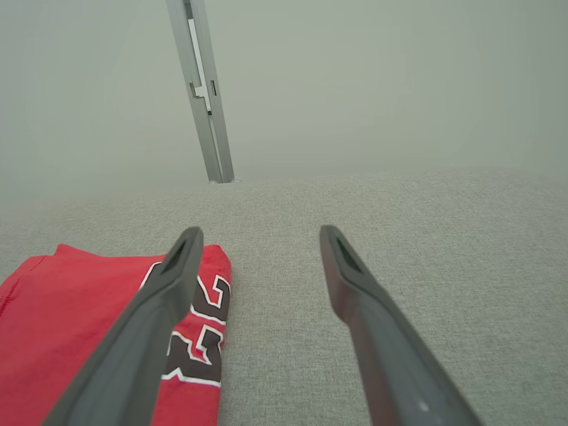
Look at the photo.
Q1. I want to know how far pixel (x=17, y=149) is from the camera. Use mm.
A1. Approximately 762 millimeters.

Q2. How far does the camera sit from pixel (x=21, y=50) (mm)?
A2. Approximately 635 millimeters.

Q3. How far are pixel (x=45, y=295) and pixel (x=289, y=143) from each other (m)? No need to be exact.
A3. Approximately 0.64 meters.

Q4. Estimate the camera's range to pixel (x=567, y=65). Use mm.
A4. Approximately 685 millimeters.

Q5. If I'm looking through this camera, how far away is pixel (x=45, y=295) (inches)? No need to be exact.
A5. Approximately 9 inches.

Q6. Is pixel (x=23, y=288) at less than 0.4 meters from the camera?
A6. Yes.

